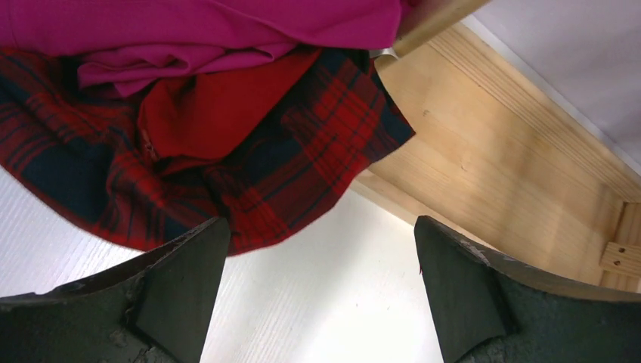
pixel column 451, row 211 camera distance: 0.433 metres.
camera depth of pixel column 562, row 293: 0.063 metres.
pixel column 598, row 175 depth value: 0.520 metres.
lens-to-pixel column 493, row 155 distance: 0.462 metres.
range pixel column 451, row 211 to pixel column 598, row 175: 0.289 metres.
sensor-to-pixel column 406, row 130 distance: 0.251 metres.
